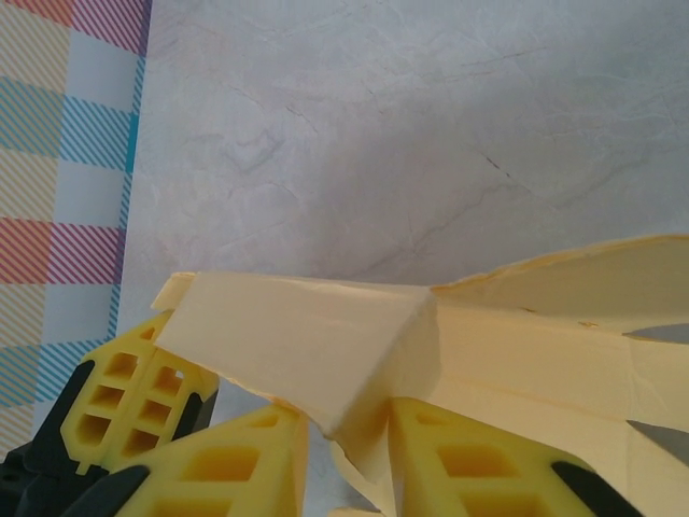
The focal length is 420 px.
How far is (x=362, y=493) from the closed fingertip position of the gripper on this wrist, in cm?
21.6

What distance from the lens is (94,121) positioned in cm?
59.9

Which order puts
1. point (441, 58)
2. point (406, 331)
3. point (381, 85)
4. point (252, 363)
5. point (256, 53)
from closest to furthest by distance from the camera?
point (406, 331), point (252, 363), point (441, 58), point (381, 85), point (256, 53)

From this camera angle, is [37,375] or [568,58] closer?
[568,58]

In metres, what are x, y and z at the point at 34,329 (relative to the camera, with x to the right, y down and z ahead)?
(-0.424, 0.096, 0.583)

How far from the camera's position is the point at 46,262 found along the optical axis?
1.909 ft

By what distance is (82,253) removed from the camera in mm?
613

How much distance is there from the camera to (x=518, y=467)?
0.06 m

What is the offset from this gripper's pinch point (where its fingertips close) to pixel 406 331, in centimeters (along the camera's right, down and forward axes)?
(1.3, -2.0, -0.1)

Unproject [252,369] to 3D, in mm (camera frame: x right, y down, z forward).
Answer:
(-23, 30, 114)

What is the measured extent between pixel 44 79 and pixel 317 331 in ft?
2.09

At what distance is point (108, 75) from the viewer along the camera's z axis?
60.3 cm

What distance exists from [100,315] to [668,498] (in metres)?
0.69

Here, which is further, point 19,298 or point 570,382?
point 19,298

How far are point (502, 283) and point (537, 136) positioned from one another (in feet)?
0.26

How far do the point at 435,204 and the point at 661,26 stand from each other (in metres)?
0.13

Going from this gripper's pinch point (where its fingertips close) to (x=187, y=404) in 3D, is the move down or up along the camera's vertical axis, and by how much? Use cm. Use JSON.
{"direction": "down", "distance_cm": 2.1}

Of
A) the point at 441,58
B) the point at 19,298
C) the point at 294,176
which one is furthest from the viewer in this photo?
the point at 19,298

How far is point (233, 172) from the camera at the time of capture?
0.41 m

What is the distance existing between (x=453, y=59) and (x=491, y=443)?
0.24 meters

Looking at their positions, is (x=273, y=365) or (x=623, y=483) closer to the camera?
(x=273, y=365)

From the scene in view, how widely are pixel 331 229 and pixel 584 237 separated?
0.17m

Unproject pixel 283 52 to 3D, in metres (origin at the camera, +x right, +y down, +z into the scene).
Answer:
(-0.048, -0.179, 0.363)

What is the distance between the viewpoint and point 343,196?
12.06 inches

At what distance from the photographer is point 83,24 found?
1.877 ft

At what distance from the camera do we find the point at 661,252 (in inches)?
6.77

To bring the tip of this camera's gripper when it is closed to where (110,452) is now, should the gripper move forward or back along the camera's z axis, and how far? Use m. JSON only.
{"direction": "forward", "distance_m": 0.057}
